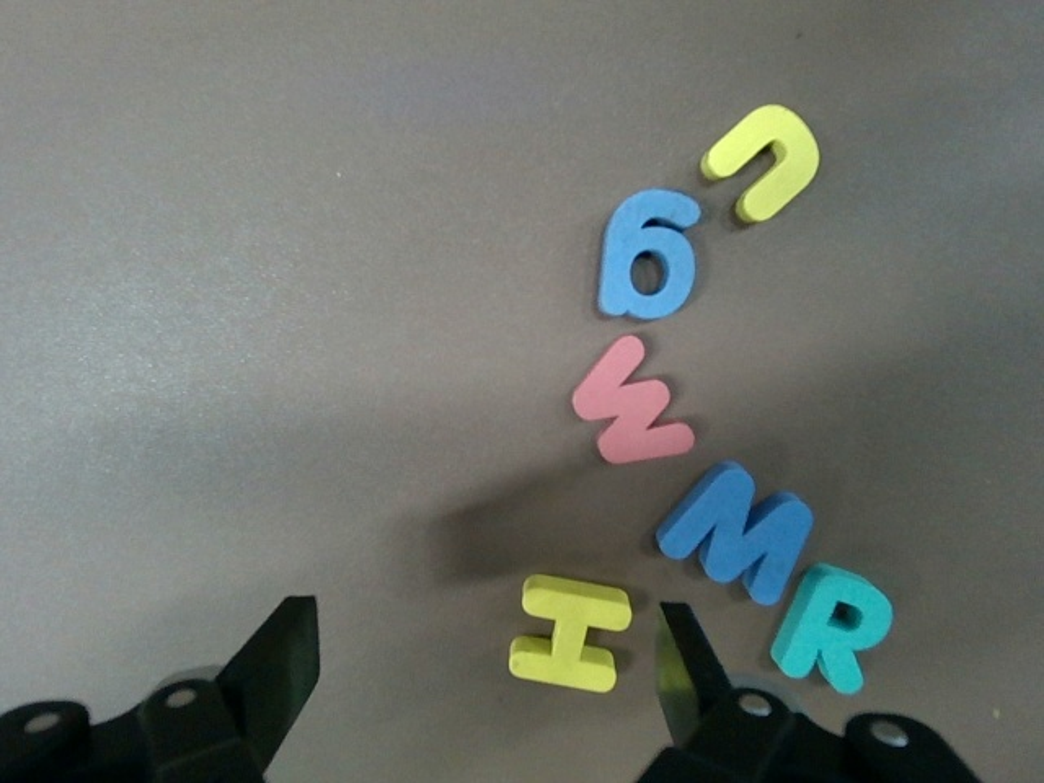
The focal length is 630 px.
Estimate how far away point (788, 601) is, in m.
0.186
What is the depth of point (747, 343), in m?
0.172
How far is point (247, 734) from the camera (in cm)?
11.4
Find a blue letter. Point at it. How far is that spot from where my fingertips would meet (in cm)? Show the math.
Where the fingertips would meet: pixel (487, 637), depth: about 16.4 cm
Blue letter: pixel (759, 545), depth: about 17.5 cm
Ahead = object depth - fingertip depth = 17.5 - 16.4 = 1.1 cm
Right of the fingertips: about 7.5 cm
Down from the fingertips: about -2.1 cm
Total distance = sqrt(ahead^2 + right^2 + down^2) = sqrt(1.1^2 + 7.5^2 + (-2.1)^2) = 7.9 cm
